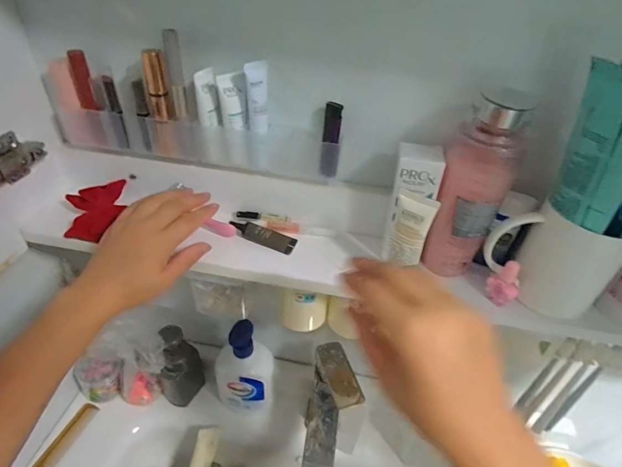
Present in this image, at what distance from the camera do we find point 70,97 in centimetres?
40.6

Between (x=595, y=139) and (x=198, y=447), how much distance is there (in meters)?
0.621

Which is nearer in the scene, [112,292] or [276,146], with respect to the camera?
[112,292]

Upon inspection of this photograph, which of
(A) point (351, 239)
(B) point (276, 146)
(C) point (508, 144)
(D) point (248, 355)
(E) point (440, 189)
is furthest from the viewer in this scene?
(D) point (248, 355)

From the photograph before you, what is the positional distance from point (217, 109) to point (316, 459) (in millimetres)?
441

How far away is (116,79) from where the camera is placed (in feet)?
1.271

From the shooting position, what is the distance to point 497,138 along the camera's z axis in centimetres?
32.3

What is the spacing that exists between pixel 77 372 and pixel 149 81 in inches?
19.52

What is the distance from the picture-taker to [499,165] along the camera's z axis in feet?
1.084

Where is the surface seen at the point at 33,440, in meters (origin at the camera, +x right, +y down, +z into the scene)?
(-0.418, 0.312, 0.572)

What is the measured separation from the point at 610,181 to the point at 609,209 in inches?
0.95

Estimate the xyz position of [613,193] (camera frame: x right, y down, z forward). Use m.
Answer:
(0.229, -0.030, 0.288)

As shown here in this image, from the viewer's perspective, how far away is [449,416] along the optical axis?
20.9 cm

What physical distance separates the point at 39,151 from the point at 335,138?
12.82 inches

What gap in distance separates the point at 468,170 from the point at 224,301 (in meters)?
0.319

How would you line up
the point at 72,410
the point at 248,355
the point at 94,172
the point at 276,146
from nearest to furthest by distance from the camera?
the point at 276,146
the point at 94,172
the point at 248,355
the point at 72,410

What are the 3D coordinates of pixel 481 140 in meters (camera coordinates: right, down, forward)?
(0.148, -0.081, 0.329)

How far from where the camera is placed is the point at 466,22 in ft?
1.532

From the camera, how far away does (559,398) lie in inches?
18.89

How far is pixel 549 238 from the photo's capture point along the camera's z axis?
349mm

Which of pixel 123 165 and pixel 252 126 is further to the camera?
pixel 123 165

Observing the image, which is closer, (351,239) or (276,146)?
(276,146)

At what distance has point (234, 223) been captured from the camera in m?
0.438
